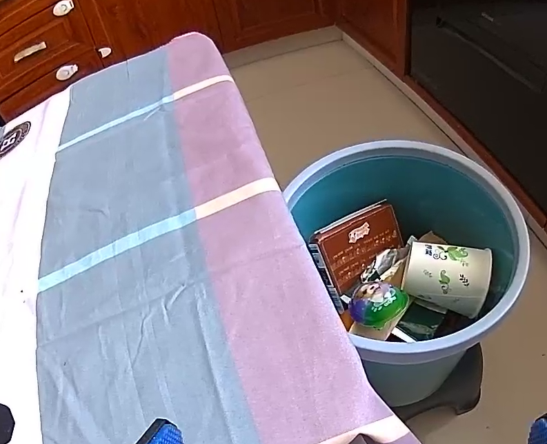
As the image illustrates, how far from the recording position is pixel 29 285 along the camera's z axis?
33.3 cm

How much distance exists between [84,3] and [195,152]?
1128 millimetres

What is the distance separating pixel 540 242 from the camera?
31.37 inches

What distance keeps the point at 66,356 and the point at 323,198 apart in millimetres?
289

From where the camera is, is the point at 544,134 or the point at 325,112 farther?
the point at 325,112

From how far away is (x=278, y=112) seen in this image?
1.273 meters

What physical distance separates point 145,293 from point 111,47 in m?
1.266

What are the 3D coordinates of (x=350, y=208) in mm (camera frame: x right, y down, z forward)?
(84, -16, 465)

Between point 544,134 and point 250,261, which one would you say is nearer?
point 250,261

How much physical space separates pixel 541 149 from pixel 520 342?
0.371 m

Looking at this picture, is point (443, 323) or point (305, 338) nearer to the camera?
point (305, 338)

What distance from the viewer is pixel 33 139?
0.515 m

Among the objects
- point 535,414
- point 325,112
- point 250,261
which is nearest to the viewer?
point 250,261

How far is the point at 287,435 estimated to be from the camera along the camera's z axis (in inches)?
8.29

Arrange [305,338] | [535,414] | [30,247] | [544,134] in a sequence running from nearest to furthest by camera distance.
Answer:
[305,338]
[30,247]
[535,414]
[544,134]

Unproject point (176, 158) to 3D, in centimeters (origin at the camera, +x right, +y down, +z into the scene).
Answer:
(-9.3, -6.2, 39.5)

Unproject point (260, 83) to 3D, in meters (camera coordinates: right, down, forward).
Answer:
(-0.059, -0.480, 1.411)

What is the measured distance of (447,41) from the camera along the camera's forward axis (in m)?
0.853

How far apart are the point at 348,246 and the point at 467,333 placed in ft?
0.602

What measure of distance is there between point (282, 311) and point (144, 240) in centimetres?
13.6

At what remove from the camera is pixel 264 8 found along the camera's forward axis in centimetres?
135.2

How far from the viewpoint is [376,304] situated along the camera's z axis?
0.370 metres

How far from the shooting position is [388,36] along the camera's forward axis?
44.04 inches
